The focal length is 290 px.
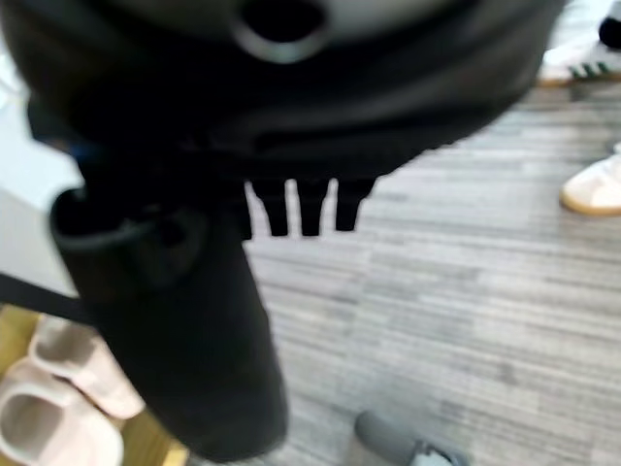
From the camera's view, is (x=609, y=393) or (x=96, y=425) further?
(x=609, y=393)

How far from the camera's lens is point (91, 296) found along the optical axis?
67mm

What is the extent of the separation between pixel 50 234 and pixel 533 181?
2.570 feet

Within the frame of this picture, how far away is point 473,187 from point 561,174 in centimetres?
16.3

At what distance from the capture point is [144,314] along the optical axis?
0.232ft

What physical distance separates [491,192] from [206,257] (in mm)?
721

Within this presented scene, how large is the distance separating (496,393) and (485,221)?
0.33 meters

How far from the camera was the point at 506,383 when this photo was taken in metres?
0.48

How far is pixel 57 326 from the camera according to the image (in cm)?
40.8

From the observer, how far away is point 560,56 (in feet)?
2.40

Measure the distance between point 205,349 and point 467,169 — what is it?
2.484ft

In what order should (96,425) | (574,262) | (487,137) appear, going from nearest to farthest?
1. (96,425)
2. (574,262)
3. (487,137)

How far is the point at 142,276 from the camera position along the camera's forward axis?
6.6cm

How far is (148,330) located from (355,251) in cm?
63.1

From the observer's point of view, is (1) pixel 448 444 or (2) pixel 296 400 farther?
(2) pixel 296 400

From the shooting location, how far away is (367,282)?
64.2cm

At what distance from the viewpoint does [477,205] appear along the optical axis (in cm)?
64.1

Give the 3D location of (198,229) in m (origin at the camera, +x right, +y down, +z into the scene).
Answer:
(-0.026, -0.003, 0.069)

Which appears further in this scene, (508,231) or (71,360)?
(508,231)

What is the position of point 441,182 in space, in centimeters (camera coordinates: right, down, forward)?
(31.2, -14.2, 69.8)

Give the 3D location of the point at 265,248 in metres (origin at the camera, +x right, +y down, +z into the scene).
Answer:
(-0.118, 0.016, 0.780)

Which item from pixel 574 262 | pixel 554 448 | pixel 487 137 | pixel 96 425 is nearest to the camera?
pixel 96 425

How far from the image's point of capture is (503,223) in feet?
1.98
